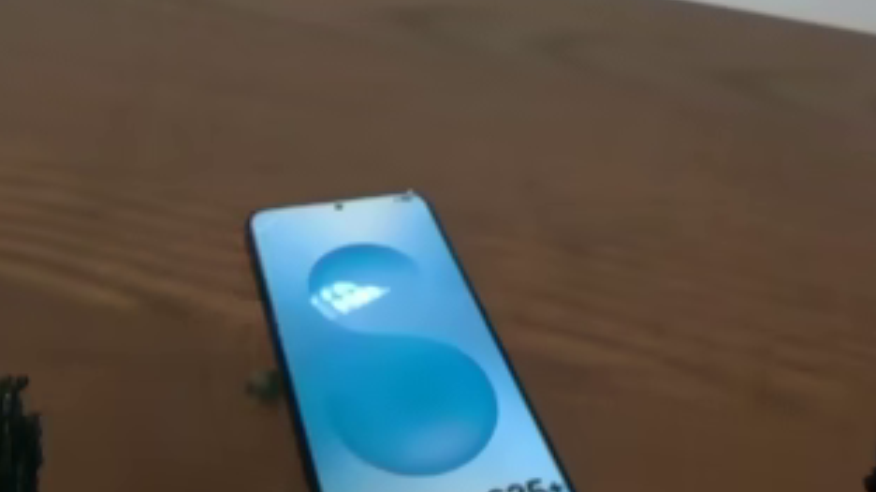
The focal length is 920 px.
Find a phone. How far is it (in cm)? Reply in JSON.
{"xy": [442, 487], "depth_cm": 26.7}
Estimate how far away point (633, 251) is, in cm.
38.8
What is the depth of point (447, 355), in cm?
30.9
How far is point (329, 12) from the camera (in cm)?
52.6
